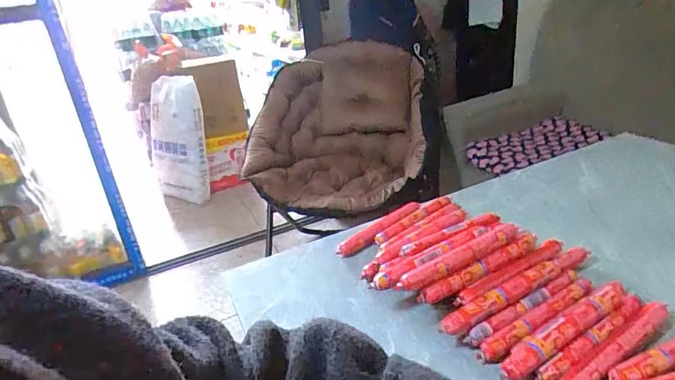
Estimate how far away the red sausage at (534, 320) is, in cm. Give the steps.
Edges: (480, 360), (585, 279)
Actual span: about 13.2 cm
Span in pixels = sqrt((585 - 480)^2 + (360 - 279)^2) = 133 px
Focal length: about 440 px
Distance = focal length * actual span / span in pixels = 440 * 13.2 / 133 = 43.7 cm
